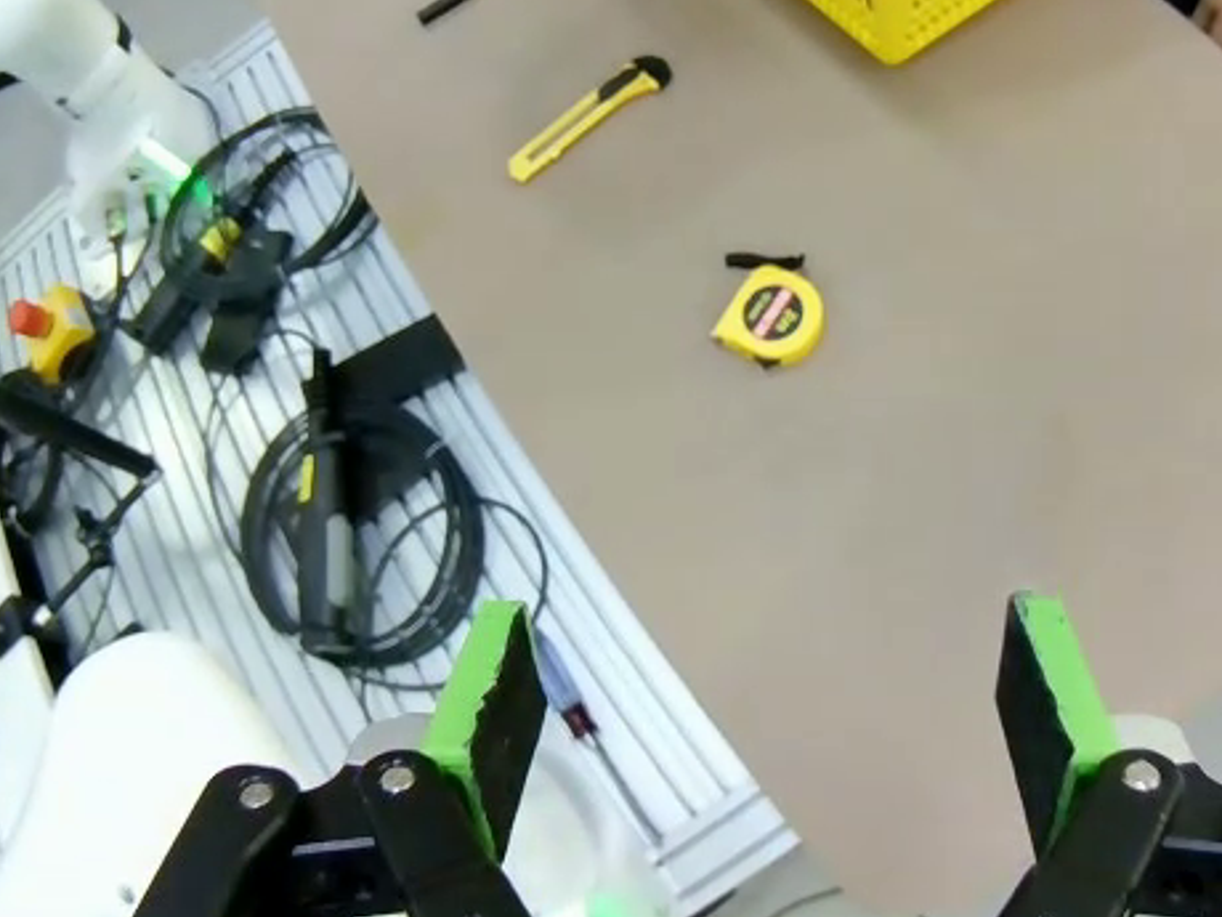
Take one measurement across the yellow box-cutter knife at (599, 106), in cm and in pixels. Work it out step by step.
Real span ≈ 15.1 cm
Edges: (508, 170), (665, 62)
Apparent span = √((665 - 508)² + (170 - 62)²) = 191 px
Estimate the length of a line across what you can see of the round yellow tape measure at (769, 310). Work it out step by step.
Real span ≈ 6.1 cm
Edges: (730, 308), (823, 313)
Apparent span = √((823 - 730)² + (313 - 308)²) = 93 px
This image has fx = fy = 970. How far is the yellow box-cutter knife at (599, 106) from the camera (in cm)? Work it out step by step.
Distance = focal length · real span / apparent span = 970 · 15.1 / 191 = 76.7 cm
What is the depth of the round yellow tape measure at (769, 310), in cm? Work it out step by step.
Distance = focal length · real span / apparent span = 970 · 6.1 / 93 = 63.6 cm
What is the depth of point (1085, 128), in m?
0.640
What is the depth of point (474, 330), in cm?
70.1
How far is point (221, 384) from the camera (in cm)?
90.5
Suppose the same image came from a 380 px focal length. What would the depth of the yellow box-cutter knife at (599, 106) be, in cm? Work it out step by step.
Distance = focal length · real span / apparent span = 380 · 15.1 / 191 = 30.0 cm
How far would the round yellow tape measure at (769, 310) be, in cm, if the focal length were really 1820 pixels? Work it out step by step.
Distance = focal length · real span / apparent span = 1820 · 6.1 / 93 = 119.4 cm
